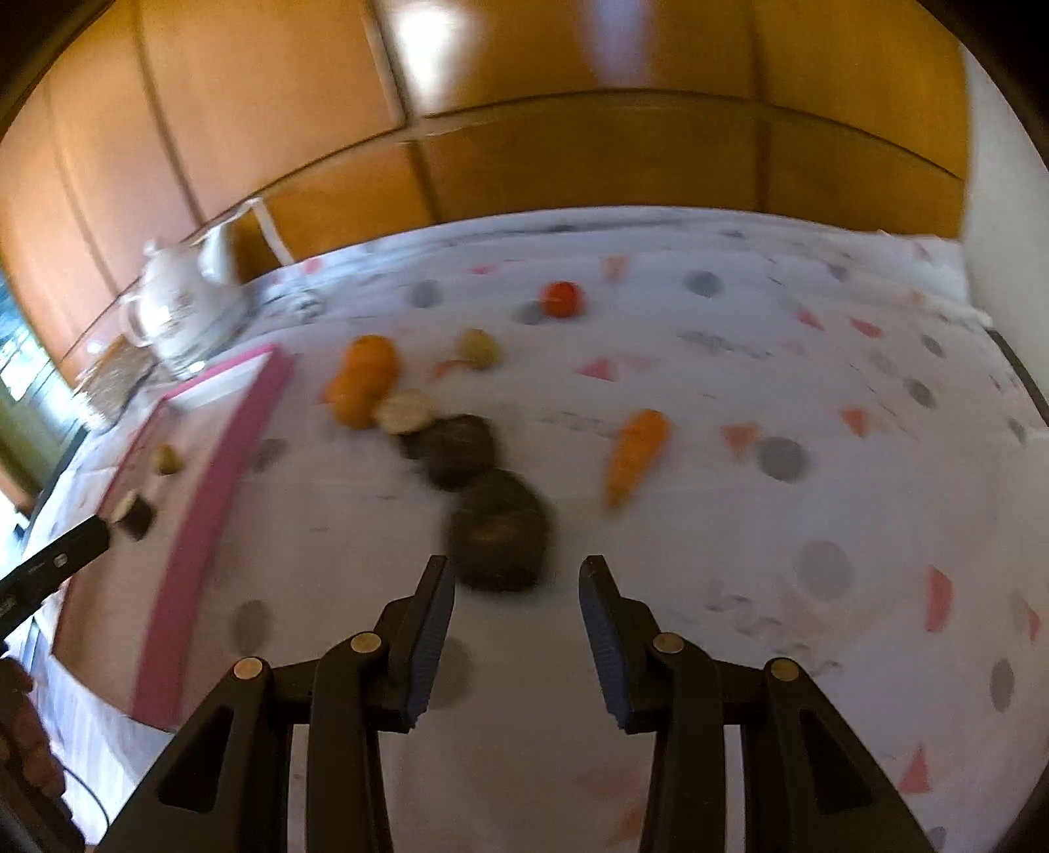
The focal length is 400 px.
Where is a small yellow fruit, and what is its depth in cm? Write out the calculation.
Position in the image: (475, 344)
Endpoints: (462, 332), (494, 365)
Size in the image = √((494 - 462)² + (365 - 332)²) = 46 px
Physical size ≈ 3.0 cm
Depth = focal length · physical size / size in the image = 400 · 3.0 / 46 = 26.1 cm
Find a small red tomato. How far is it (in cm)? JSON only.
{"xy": [562, 297], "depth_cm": 27.3}
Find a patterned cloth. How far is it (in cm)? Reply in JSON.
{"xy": [839, 508], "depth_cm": 14.6}
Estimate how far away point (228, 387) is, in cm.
30.9
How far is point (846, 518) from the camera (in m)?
0.142
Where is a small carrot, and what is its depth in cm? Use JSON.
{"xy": [646, 430], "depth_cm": 18.4}
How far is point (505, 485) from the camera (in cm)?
15.9
